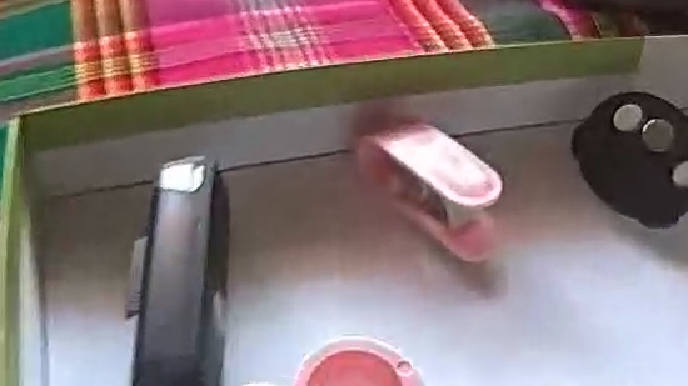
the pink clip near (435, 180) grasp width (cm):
2.6
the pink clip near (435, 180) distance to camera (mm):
206
